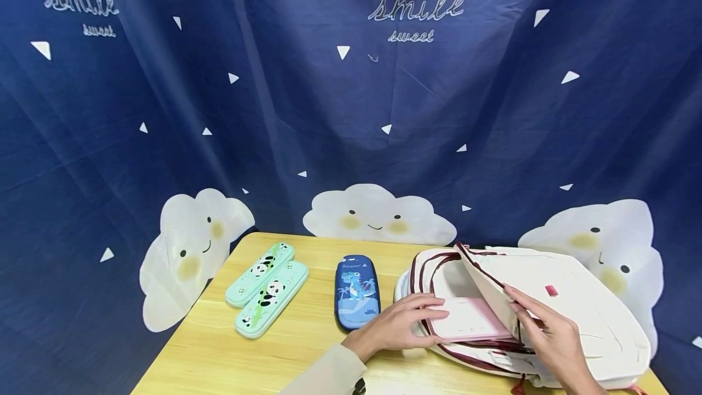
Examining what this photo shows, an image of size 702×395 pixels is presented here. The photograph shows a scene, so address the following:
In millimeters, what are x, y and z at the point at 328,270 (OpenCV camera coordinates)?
(-71, 231, 727)

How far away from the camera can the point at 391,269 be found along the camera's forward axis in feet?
2.307

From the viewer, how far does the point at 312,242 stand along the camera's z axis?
0.839 m

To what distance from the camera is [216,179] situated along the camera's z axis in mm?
732

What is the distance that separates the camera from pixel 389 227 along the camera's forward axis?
0.758 meters

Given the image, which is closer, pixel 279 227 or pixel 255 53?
pixel 255 53

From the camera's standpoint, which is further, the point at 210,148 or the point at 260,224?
the point at 260,224

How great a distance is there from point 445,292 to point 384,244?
257mm

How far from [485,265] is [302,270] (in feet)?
1.535

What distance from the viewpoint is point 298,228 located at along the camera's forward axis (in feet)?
2.768

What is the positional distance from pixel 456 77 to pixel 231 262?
0.755m

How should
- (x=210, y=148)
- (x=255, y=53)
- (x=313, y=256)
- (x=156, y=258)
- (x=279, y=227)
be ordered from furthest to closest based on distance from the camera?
1. (x=279, y=227)
2. (x=313, y=256)
3. (x=210, y=148)
4. (x=156, y=258)
5. (x=255, y=53)

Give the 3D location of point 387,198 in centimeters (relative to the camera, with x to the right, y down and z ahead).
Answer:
(8.9, 0.4, 68.1)

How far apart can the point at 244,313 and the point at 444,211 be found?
0.568 metres

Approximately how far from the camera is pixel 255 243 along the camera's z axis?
2.685ft

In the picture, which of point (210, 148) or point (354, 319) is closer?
point (354, 319)

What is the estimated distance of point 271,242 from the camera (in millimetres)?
827

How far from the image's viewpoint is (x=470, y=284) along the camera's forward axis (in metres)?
0.642

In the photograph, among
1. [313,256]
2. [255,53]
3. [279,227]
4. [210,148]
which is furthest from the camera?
[279,227]

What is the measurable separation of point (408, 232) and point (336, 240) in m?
0.235

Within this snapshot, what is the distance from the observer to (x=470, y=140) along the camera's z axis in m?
0.538

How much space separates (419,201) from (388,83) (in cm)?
33.6

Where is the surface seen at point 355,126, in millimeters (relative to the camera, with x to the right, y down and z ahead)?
(4, -163, 533)
